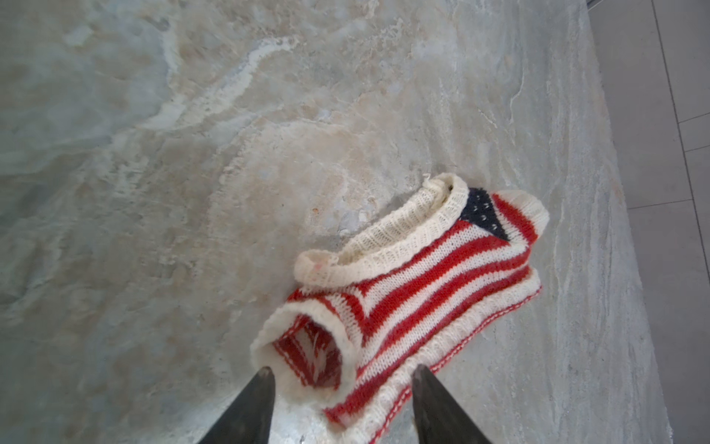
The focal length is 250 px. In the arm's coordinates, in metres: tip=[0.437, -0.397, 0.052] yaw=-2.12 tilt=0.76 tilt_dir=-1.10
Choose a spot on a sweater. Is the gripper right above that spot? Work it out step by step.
Sweater: pixel (422, 276)
Going straight down, the gripper lands at: (319, 364)
Error right in the image ≈ 0.067 m
Error up in the image ≈ 0.035 m
Image right, in the arm's axes = (cos(yaw), sin(yaw)) = (cos(-2.12), sin(-2.12)) = (-0.522, -0.853)
Image up, in the arm's axes = (-sin(yaw), cos(yaw)) = (0.853, -0.522)
Move = error right × image right + error up × image up = 0.067 × (-0.522, -0.853) + 0.035 × (0.853, -0.522) = (-0.005, -0.075) m
Target = tip + move = (0.437, -0.397) + (-0.005, -0.075) = (0.432, -0.472) m
Length of the move = √((-0.005)² + (-0.075)²) = 0.075 m
Lined up (within 0.02 m)? 0.075 ≥ 0.02, so no
